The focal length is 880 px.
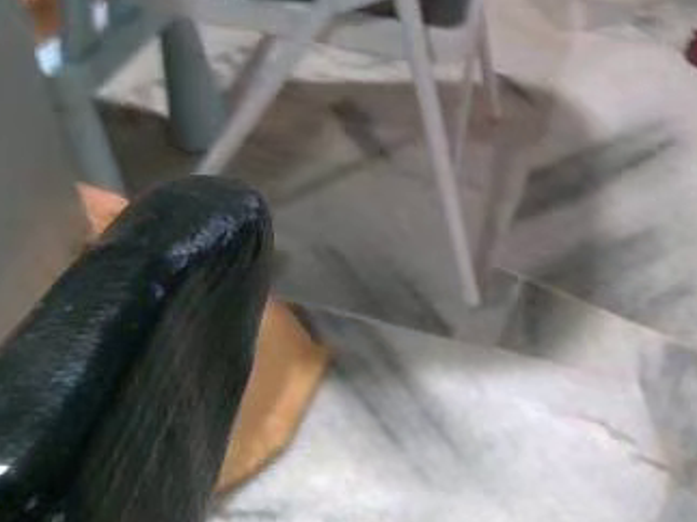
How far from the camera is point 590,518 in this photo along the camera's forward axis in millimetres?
904

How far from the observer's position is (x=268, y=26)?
2.810 ft

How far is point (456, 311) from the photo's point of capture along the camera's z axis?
1.092 meters

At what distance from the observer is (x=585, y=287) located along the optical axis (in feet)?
3.666

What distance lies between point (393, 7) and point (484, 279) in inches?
16.50

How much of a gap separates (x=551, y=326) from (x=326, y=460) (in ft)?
1.044

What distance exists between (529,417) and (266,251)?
924 millimetres

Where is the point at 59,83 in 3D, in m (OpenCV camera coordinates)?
(-0.300, -0.189, 0.967)

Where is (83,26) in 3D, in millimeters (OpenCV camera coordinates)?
(-274, -246, 953)

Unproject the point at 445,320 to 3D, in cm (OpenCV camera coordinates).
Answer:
(11.9, 7.1, 108.1)

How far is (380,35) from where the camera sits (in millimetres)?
848

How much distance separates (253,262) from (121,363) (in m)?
0.028

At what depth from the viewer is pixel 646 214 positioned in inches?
47.93

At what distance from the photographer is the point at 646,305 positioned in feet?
3.595

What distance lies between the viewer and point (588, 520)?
0.902m

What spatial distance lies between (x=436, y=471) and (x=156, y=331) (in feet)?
2.960

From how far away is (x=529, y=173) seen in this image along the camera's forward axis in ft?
4.195
